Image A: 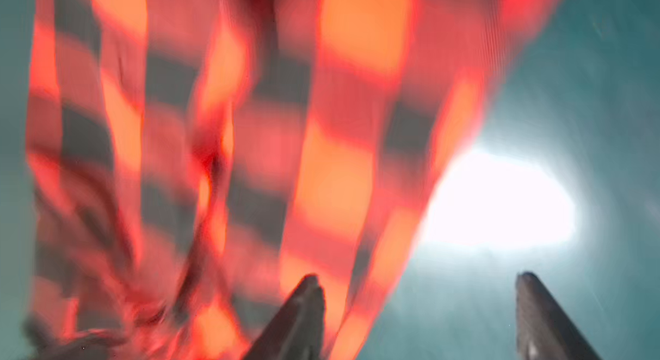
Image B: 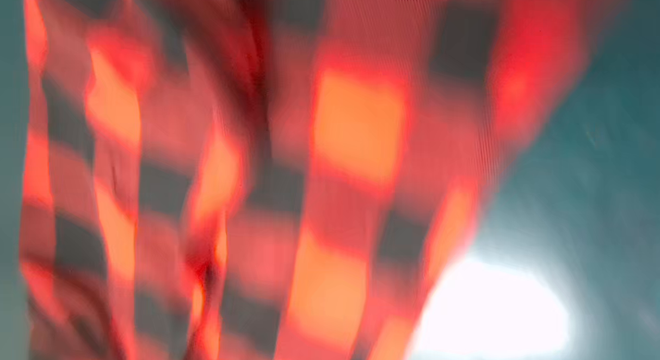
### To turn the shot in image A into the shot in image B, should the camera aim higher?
yes

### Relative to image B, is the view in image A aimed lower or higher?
lower

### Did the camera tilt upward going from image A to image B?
yes

